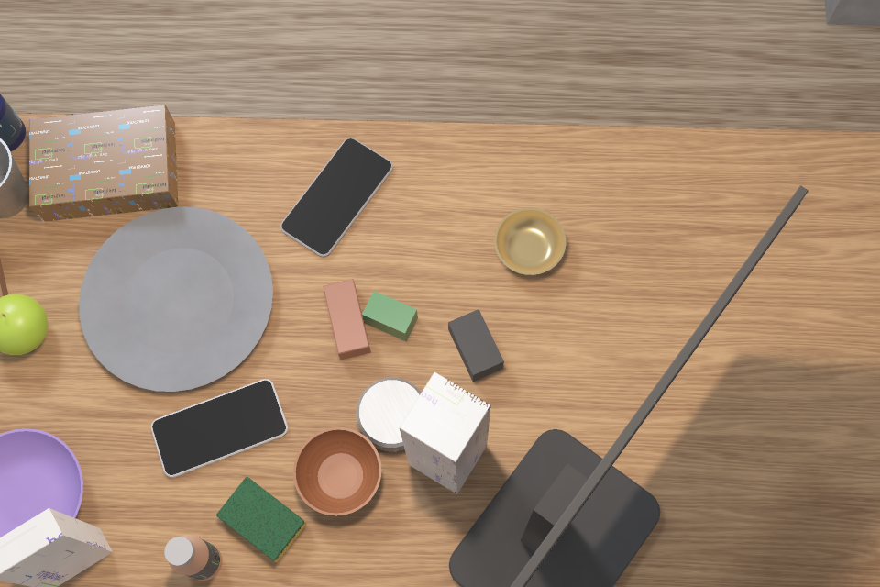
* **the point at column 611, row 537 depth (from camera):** 1.33 metres
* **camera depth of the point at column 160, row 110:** 1.47 metres
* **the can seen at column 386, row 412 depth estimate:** 1.36 metres
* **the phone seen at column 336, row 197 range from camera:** 1.48 metres
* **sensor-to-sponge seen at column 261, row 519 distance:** 1.33 metres
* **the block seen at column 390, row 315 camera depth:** 1.40 metres
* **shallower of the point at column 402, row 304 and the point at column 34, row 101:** the point at column 402, row 304
